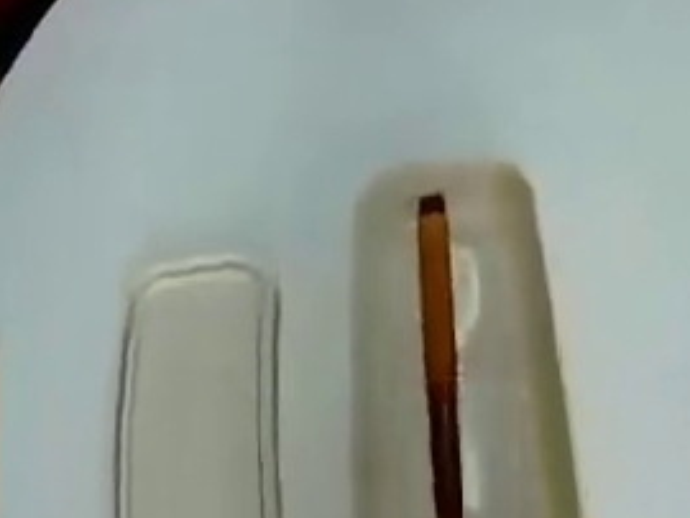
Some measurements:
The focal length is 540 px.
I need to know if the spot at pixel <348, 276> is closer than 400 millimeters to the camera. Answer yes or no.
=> Yes.
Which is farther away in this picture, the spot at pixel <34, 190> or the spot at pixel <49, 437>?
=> spot at pixel <34, 190>
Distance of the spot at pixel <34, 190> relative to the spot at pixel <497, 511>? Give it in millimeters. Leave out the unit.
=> 242
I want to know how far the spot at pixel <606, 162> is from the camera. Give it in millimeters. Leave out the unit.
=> 176
